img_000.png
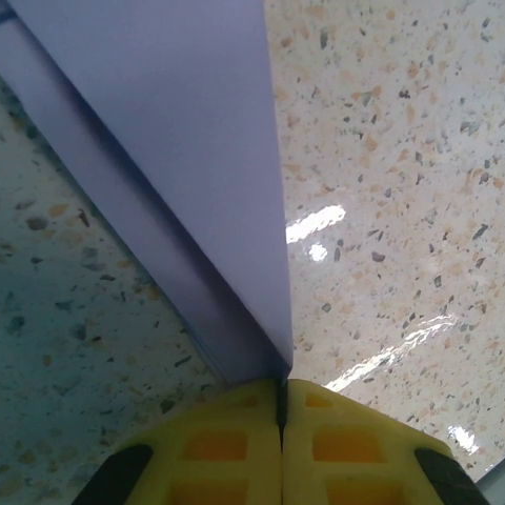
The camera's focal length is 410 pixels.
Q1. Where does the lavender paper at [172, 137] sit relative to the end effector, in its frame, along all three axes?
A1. Left: 19 mm / up: 59 mm / forward: 2 mm.

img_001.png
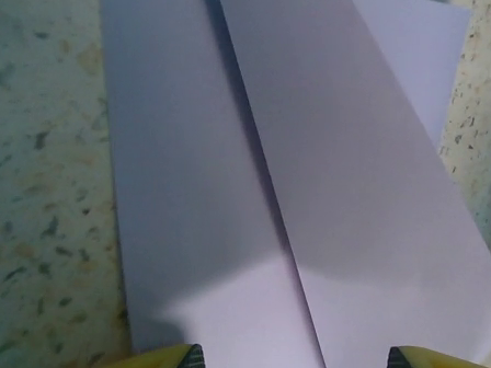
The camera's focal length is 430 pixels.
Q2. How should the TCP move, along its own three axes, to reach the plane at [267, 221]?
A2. Left: 7 mm / up: 24 mm / forward: 21 mm.

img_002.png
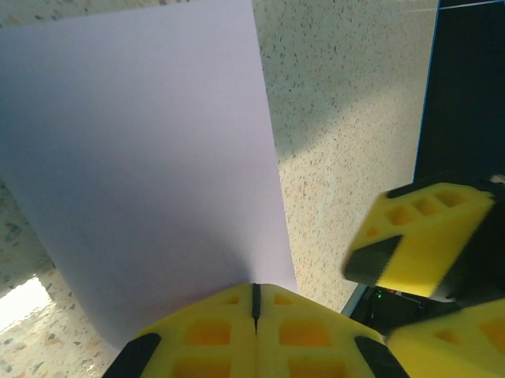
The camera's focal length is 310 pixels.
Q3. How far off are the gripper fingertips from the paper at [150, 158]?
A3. 58 mm.

